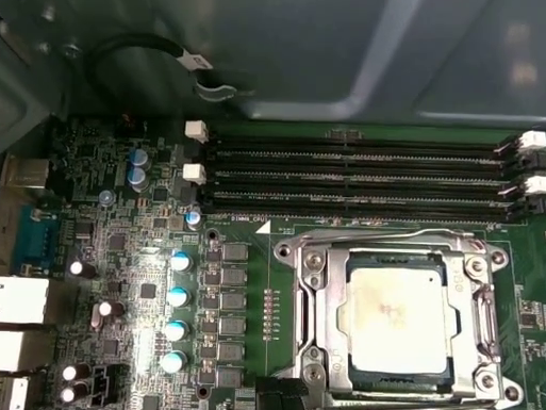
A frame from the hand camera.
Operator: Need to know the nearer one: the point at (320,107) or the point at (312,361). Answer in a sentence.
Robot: Between the point at (320,107) and the point at (312,361), the one more in the foreground is the point at (312,361).
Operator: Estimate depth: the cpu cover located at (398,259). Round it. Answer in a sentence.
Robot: The camera sees the cpu cover located at (398,259) at a depth of 0.18 m.
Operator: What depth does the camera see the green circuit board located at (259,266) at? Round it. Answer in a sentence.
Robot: The green circuit board located at (259,266) lies at roughly 0.18 m from the camera.
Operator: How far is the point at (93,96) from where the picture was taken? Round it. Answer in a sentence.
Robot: The point at (93,96) has a depth from the camera of 0.18 m.
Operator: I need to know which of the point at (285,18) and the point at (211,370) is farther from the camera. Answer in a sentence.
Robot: Of the point at (285,18) and the point at (211,370), the more remote from the camera is the point at (211,370).
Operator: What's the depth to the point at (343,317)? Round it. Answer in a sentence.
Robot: Along the camera's viewing axis, the point at (343,317) is 0.17 m out.
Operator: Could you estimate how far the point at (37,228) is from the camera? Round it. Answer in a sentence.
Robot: From the viewpoint of this photo, the point at (37,228) is 0.18 m away.
